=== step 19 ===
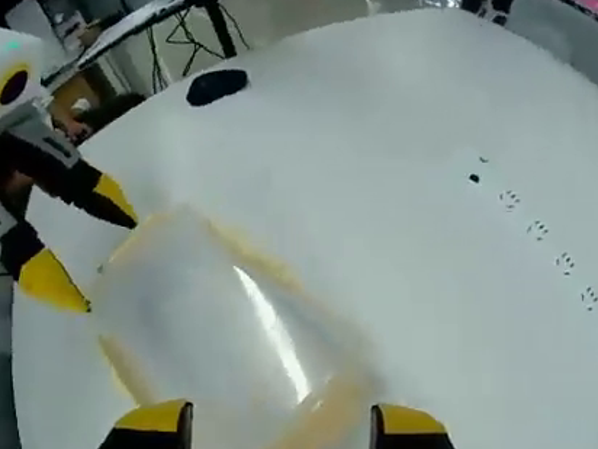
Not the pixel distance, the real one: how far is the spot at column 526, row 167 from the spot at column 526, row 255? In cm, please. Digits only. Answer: 12.0
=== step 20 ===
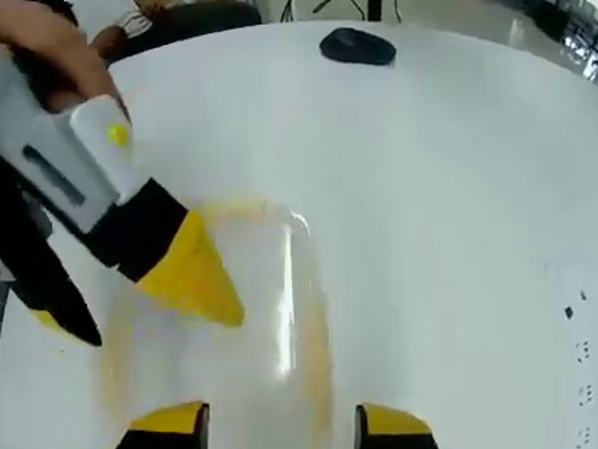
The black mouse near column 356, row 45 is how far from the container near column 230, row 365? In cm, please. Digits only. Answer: 39.7
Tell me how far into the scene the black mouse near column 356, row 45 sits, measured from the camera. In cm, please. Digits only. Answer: 35.6
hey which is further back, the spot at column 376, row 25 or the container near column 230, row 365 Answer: spot at column 376, row 25
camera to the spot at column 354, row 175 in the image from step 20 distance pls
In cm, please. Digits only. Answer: 26.8
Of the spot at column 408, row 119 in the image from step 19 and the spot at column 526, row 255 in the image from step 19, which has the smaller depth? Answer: spot at column 526, row 255 in the image from step 19
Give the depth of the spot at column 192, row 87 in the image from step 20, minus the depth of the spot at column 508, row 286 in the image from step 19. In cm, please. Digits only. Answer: 15.3
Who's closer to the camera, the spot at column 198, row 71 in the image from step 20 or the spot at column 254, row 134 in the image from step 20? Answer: spot at column 254, row 134 in the image from step 20
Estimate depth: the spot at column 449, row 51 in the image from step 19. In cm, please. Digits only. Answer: 44.9
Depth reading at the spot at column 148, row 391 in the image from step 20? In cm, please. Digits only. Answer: 18.2
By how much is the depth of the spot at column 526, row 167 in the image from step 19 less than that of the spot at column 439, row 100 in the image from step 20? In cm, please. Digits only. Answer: 4.8
